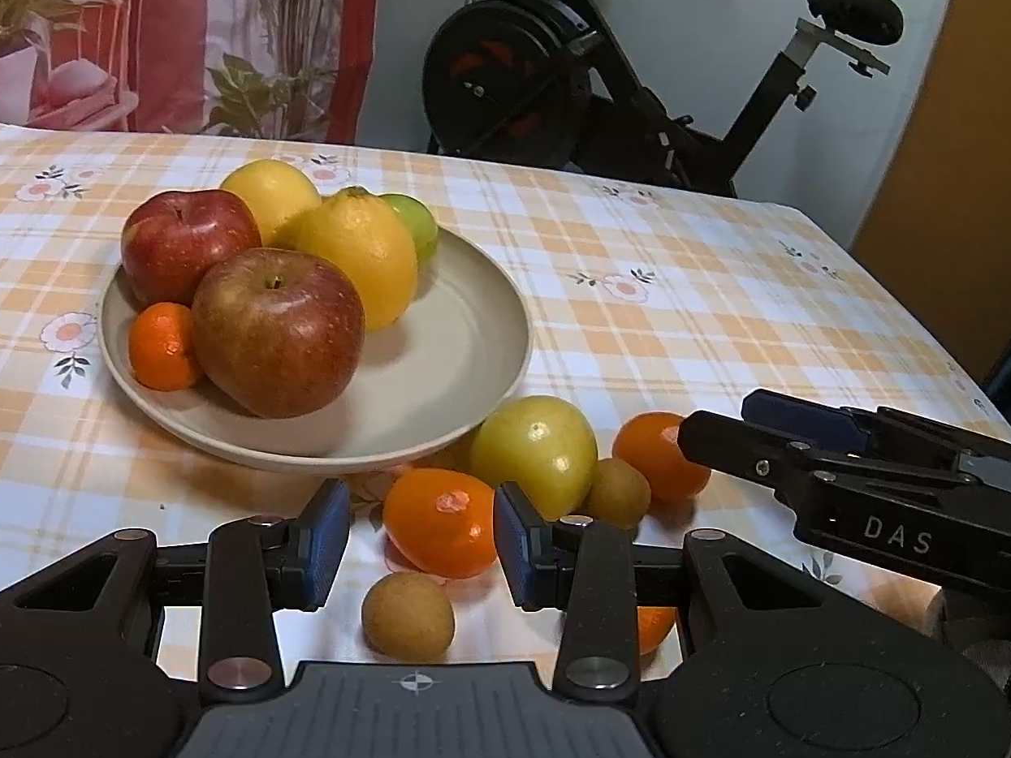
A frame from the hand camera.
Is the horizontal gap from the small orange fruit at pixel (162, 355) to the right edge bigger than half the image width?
Yes.

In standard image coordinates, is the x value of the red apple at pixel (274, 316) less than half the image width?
Yes.

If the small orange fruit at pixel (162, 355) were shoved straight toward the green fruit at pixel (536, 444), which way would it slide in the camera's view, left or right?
Right.

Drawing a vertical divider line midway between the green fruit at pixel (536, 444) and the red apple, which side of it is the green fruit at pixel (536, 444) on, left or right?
Right.

